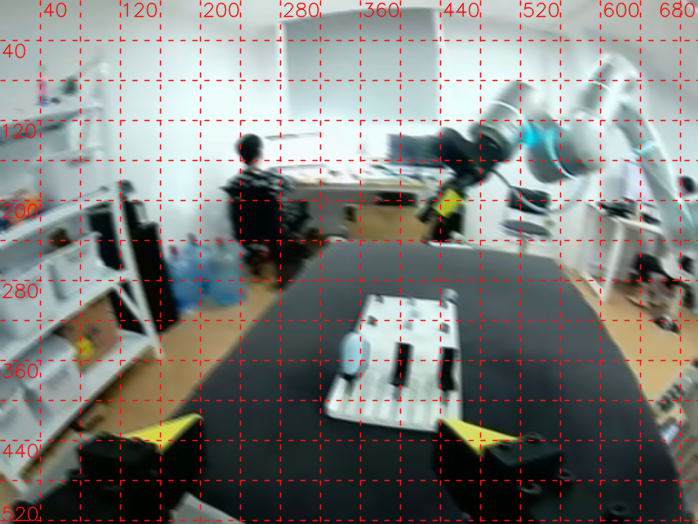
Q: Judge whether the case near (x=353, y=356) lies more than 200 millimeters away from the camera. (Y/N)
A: Y
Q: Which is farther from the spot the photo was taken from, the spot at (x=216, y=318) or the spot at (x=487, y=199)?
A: spot at (x=487, y=199)
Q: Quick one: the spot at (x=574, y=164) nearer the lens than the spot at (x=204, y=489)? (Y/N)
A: N
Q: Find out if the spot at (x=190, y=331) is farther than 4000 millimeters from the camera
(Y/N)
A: N
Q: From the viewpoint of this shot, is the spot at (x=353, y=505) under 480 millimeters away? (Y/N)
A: Y
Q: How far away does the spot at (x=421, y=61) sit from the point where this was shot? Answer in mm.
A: 2529
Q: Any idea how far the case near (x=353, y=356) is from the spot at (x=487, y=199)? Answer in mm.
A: 2850
